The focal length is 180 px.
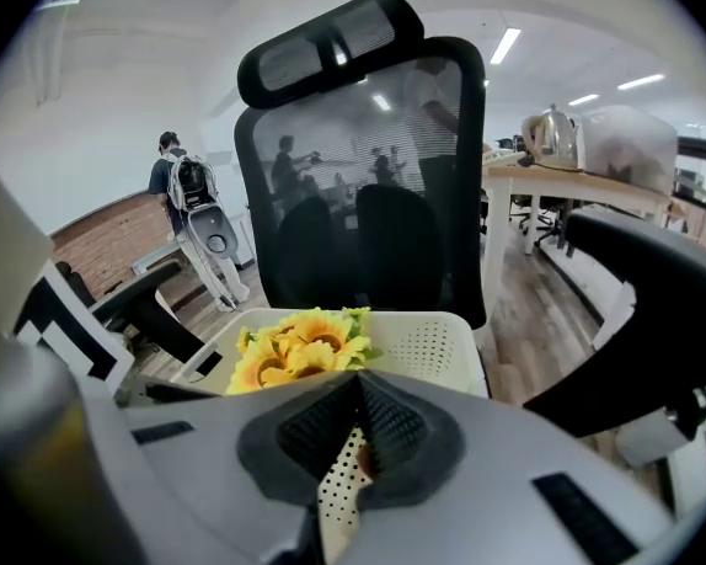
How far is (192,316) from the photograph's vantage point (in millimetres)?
1618

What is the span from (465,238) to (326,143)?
282mm

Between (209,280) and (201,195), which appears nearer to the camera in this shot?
(201,195)

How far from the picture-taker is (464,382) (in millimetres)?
162

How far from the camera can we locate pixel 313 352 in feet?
0.537

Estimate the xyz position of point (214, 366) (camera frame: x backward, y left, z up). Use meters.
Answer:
(-0.250, 0.224, -0.137)

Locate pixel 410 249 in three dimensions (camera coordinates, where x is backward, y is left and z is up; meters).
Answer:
(-0.286, -0.091, 0.053)

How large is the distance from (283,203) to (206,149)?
2.596 metres

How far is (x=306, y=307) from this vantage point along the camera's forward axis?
0.395 m

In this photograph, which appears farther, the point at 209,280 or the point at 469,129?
the point at 209,280

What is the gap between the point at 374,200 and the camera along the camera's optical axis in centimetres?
28.3

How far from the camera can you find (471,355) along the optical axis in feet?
0.526

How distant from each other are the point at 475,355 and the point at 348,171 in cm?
31.4

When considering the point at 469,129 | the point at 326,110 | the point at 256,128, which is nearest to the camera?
the point at 469,129

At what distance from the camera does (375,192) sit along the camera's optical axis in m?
0.279

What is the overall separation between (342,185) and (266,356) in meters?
0.280

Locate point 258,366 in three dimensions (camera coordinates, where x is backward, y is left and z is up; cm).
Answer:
(-18.7, 10.5, -9.4)

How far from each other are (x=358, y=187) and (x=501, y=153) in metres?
0.882

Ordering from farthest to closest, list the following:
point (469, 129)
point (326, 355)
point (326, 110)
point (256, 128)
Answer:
1. point (256, 128)
2. point (326, 110)
3. point (469, 129)
4. point (326, 355)

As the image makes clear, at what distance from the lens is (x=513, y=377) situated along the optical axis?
1.974 feet

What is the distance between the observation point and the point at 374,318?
243 millimetres

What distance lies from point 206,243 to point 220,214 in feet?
0.843

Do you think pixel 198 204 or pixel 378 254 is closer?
pixel 378 254
